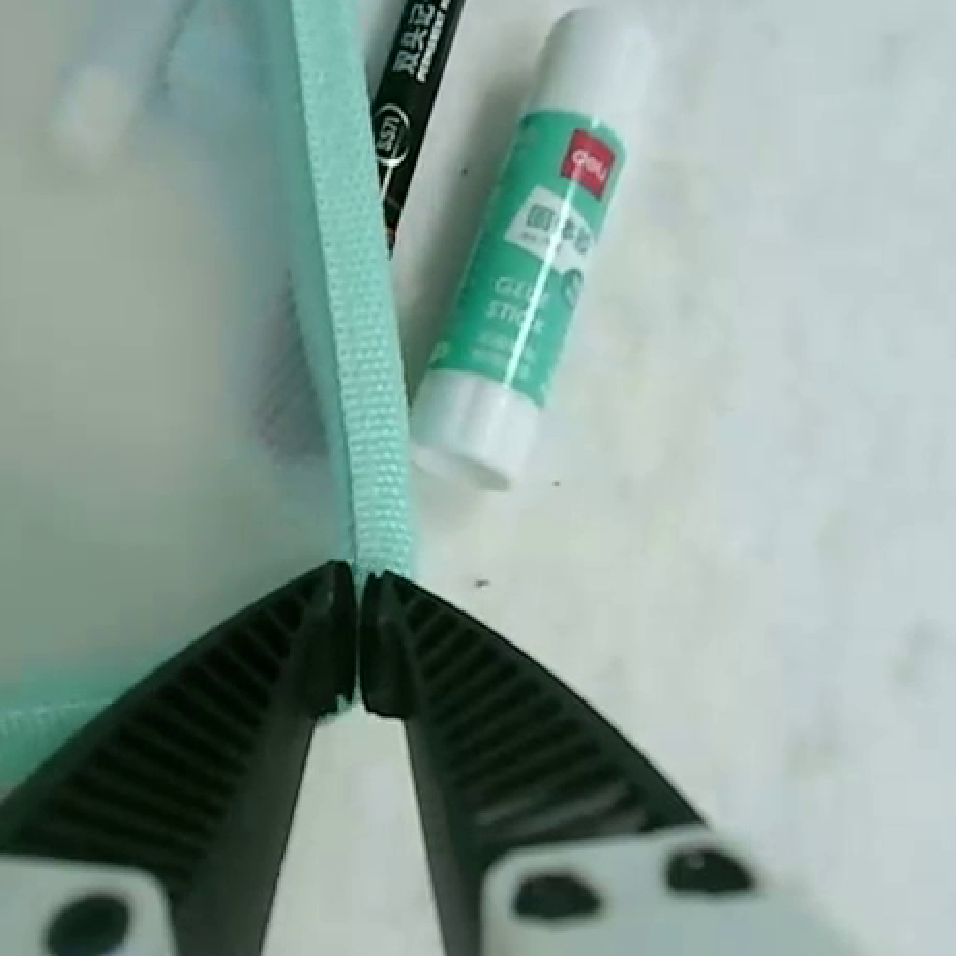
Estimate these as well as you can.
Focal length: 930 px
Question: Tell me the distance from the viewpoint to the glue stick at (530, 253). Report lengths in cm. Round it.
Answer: 15 centimeters.

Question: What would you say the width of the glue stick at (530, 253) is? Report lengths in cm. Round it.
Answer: 2 centimeters.

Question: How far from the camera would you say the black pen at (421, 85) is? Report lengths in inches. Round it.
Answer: 7 inches.

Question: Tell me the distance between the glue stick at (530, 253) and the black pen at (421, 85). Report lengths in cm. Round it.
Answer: 4 centimeters.

